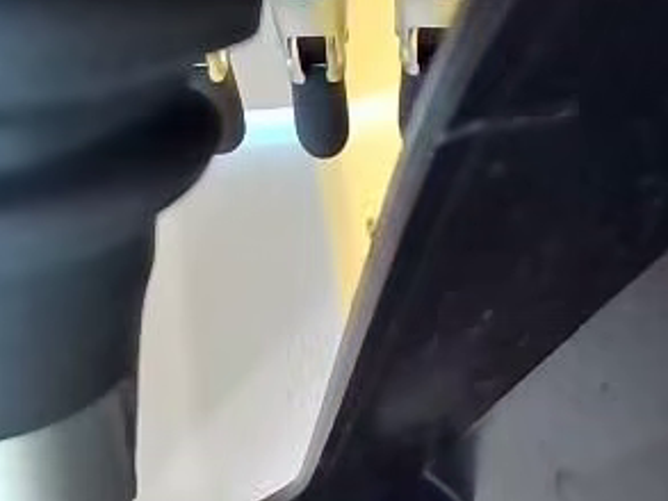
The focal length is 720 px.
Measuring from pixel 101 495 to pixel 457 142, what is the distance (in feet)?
0.219

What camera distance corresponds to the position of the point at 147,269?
3.39 inches

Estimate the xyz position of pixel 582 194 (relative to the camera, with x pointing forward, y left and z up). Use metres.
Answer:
(0.089, -0.032, 0.007)

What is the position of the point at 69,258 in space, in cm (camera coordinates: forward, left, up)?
(7.5, 2.6, -0.1)

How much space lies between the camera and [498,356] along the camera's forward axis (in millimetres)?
119

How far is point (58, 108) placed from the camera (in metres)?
0.065

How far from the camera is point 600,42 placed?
72 mm

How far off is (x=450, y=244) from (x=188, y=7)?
0.045 m

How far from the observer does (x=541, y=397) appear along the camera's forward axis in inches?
4.91

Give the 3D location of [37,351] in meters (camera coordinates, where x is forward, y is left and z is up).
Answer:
(0.082, 0.032, -0.011)

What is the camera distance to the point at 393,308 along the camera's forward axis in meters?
0.105

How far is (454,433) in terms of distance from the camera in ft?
0.464

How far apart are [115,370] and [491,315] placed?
0.054 m

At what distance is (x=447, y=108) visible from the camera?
0.257ft

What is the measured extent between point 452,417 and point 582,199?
0.198 feet

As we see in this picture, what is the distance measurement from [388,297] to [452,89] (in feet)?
0.117

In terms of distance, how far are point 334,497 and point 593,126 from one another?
10.5 centimetres

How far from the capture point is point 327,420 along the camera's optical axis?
0.135m
